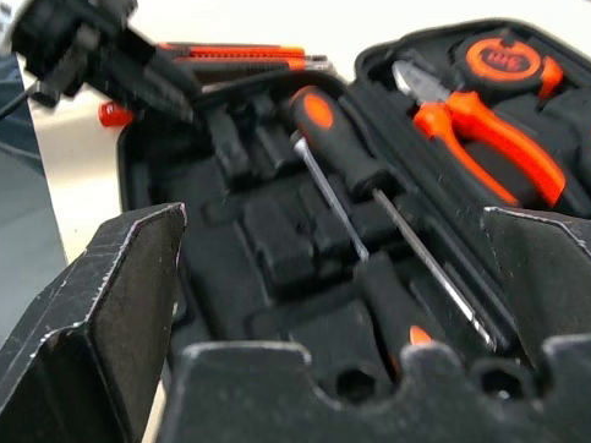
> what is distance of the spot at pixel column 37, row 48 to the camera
23.2 cm
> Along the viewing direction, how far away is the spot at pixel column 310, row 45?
36.4 cm
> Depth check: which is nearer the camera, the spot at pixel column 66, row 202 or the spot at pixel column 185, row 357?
The spot at pixel column 185, row 357
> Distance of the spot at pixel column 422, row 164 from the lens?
24.9 cm
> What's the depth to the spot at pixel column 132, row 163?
26.1 cm
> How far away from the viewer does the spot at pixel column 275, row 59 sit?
34.6 cm
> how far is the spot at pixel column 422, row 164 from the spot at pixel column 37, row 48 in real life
19.8 cm
